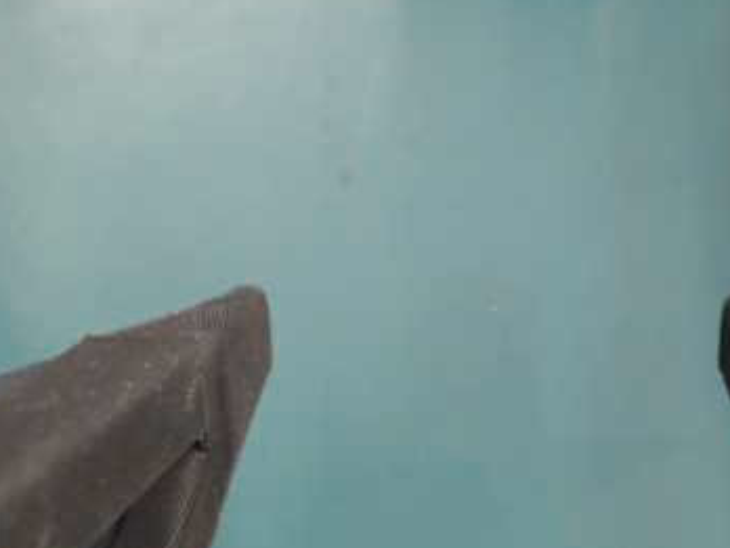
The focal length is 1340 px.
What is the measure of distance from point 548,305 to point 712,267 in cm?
3.6

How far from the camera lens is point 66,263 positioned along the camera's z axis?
10.97 inches

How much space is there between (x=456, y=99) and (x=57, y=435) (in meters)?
0.20

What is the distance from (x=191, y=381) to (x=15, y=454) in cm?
3.3

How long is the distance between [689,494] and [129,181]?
133 mm

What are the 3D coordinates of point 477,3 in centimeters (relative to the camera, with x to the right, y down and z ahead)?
(2.6, -6.3, 31.1)

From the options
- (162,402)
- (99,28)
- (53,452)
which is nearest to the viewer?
(53,452)

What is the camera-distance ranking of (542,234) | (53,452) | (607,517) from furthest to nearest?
(542,234) > (607,517) > (53,452)

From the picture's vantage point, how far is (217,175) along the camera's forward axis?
0.947ft

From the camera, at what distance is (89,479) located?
0.11m

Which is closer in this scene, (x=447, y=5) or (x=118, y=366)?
(x=118, y=366)

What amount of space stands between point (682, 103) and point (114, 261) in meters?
0.13

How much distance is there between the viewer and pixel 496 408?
0.865ft

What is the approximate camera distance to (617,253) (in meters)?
0.28

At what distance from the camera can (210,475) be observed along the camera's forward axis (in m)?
0.15

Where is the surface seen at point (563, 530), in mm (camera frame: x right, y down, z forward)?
(38, 49, 252)

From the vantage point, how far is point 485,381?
26.6 centimetres

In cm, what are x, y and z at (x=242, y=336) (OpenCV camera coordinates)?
(-1.4, 0.7, 15.4)

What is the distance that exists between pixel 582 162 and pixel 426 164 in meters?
0.03

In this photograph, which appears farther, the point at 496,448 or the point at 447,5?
the point at 447,5

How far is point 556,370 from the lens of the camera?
26.7cm

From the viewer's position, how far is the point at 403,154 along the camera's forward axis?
0.956 feet
